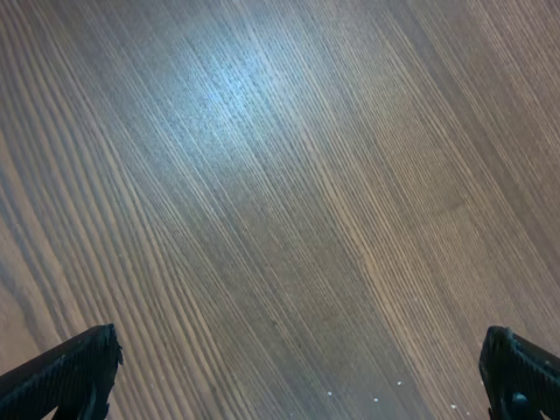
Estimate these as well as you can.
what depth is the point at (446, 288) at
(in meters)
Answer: The point at (446, 288) sits about 0.294m away.
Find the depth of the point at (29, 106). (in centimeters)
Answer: Somewhere near 28.6cm.
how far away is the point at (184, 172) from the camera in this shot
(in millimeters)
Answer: The depth is 289mm.
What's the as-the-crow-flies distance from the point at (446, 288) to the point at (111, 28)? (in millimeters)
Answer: Roughly 328mm in a straight line.
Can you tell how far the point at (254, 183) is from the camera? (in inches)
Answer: Roughly 11.5in.
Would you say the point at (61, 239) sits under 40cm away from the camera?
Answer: yes
